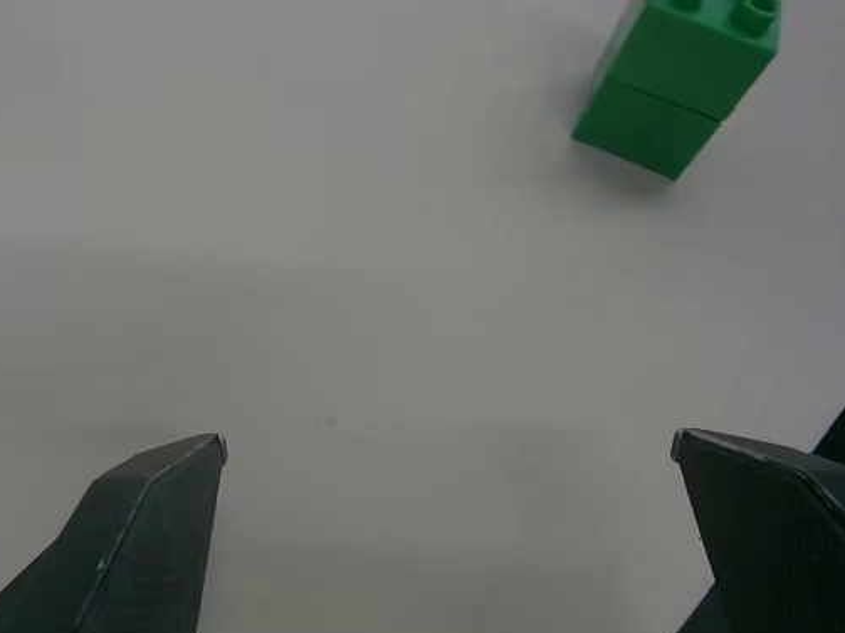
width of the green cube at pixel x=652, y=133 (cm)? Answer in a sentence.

The true width of the green cube at pixel x=652, y=133 is 1.5 cm.

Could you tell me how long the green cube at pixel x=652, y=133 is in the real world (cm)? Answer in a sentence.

Physically, the green cube at pixel x=652, y=133 is about 2.7 cm in length.

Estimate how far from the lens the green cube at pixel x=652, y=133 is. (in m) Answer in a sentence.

Seen from the camera, the green cube at pixel x=652, y=133 lies at a depth of 0.155 m.

